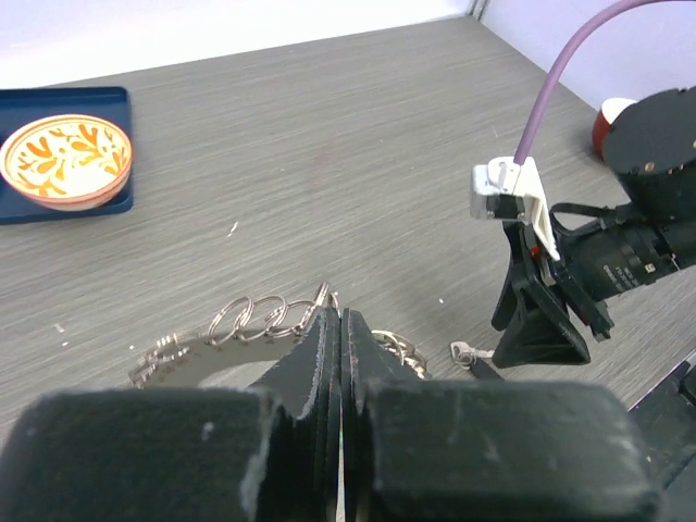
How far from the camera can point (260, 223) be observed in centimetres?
47.8

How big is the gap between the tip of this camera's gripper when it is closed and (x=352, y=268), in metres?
0.314

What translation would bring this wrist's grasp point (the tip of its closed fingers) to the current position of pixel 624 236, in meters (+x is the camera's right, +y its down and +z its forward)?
(0.188, -0.036, 0.134)

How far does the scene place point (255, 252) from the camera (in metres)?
0.455

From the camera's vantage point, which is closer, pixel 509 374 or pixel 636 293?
pixel 509 374

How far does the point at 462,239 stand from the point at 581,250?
0.214 m

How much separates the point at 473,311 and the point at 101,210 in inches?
16.00

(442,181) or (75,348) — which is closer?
(75,348)

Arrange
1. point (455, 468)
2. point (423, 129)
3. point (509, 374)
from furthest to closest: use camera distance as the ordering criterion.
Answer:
point (423, 129) → point (509, 374) → point (455, 468)

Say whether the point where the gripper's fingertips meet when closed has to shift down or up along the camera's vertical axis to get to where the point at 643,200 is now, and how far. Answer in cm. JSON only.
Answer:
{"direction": "up", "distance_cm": 5.5}

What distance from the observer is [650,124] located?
0.231m

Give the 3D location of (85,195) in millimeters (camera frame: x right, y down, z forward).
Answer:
(-248, -64, 398)

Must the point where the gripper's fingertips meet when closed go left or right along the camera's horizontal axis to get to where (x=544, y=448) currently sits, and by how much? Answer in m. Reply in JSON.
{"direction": "right", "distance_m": 0.018}

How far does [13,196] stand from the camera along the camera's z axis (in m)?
0.440

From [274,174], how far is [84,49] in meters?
0.328

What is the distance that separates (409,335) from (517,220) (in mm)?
179

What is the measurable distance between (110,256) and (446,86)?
0.568m

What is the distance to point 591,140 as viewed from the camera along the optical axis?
682mm

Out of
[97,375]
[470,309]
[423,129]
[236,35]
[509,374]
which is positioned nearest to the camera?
[97,375]

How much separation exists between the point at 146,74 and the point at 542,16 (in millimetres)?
711

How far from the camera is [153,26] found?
60.0 cm

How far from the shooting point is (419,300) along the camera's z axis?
45.2cm

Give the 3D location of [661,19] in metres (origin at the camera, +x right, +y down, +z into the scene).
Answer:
(0.479, -0.374, 0.648)

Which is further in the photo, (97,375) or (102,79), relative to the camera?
(102,79)

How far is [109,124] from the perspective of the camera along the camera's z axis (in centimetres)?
44.2

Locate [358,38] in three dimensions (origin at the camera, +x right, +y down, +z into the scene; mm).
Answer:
(17, -397, 750)

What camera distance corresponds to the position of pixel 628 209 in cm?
28.5
